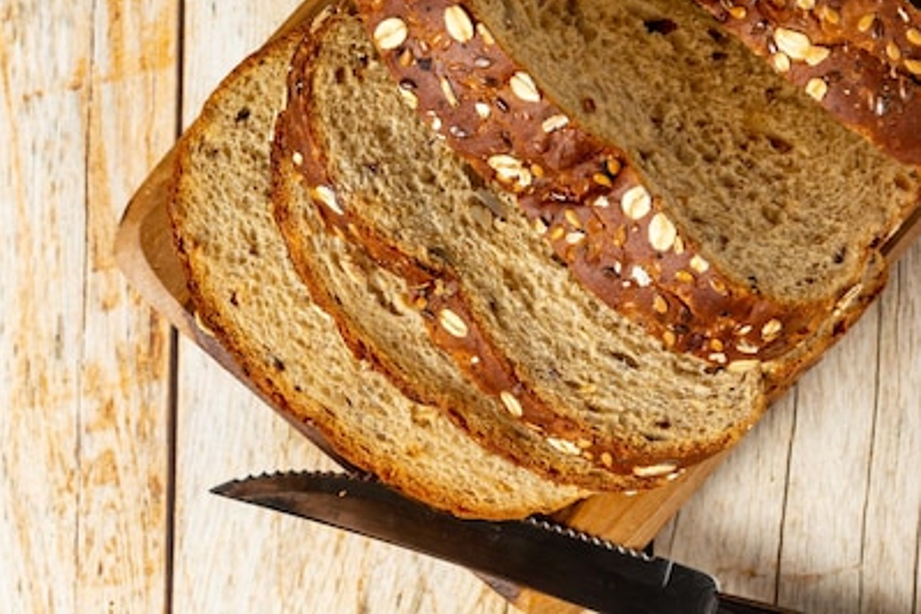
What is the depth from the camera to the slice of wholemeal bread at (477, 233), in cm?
66.3
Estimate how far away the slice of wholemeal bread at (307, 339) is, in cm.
69.3
